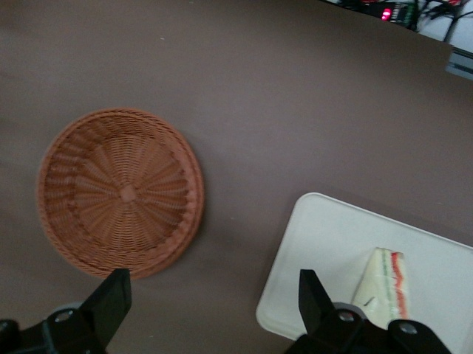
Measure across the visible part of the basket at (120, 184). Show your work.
Physical span ≈ 29.0 cm
Opposite edges: (38, 193), (203, 193)
Span in the image = 203 - 38 = 165 px
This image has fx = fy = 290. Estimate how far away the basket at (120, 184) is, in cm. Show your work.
Depth = focal length · physical span / span in the image = 290 · 29.0 / 165 = 51.0 cm
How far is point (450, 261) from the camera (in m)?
0.497
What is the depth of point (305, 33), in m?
0.516
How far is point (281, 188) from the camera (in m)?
0.519
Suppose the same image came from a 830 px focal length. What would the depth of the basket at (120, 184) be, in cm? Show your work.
Depth = focal length · physical span / span in the image = 830 · 29.0 / 165 = 145.9 cm
